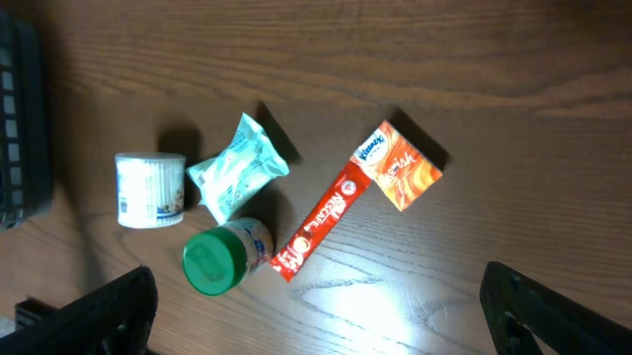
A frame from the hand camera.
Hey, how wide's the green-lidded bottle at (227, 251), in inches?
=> Approximately 2.4 inches.
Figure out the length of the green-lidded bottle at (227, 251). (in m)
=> I'd say 0.097 meters.
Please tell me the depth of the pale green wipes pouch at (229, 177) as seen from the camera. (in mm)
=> Maybe 366 millimeters.
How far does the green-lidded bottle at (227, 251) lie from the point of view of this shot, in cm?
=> 31.0 centimeters.
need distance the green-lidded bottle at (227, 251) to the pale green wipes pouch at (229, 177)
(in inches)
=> Close to 3.6 inches.
